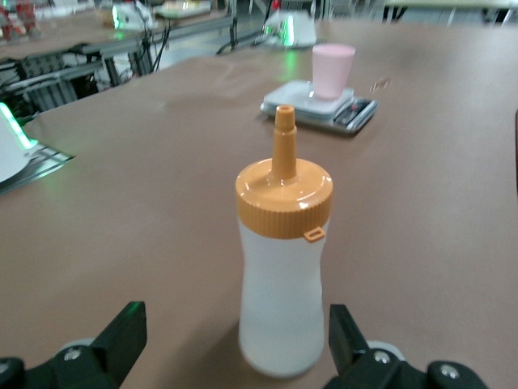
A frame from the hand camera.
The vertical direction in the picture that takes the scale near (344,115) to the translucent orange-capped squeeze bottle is down.
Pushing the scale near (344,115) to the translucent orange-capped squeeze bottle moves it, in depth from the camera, closer
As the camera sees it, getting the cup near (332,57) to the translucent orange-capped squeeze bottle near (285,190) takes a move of 11.3 centimeters to the left, 24.0 centimeters down and 38.8 centimeters back.
